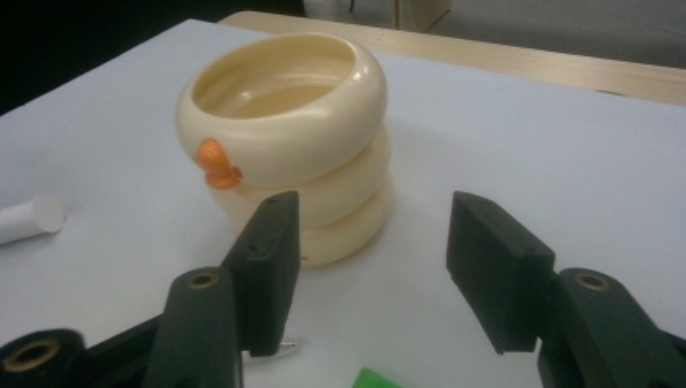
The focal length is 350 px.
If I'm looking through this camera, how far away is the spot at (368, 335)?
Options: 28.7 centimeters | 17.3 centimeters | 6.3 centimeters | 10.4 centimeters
17.3 centimeters
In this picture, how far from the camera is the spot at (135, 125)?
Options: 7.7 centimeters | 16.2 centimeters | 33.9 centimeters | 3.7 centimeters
33.9 centimeters
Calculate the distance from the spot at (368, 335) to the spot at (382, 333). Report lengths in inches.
0.3 inches
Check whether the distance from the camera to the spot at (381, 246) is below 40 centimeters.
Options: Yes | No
Yes
